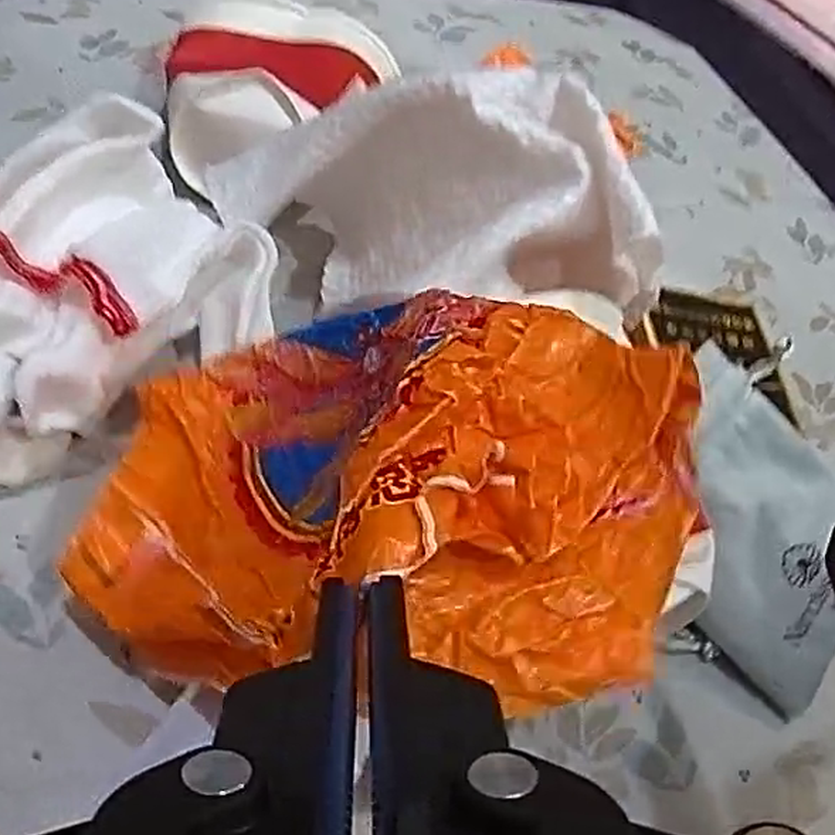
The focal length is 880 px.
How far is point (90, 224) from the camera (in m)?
0.207
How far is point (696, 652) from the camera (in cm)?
21.9
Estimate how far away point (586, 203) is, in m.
0.199
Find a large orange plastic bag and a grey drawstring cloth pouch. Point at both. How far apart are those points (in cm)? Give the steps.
Large orange plastic bag: pixel (496, 455), depth ≈ 14.7 cm
Grey drawstring cloth pouch: pixel (771, 621), depth ≈ 21.6 cm
Gap across the image ≈ 10.5 cm
Depth gap = 21.6 − 14.7 = 6.9 cm
Straight-line distance = √(gap across the image² + depth gap²) = √(10.5² + 6.9²) = 12.6 cm
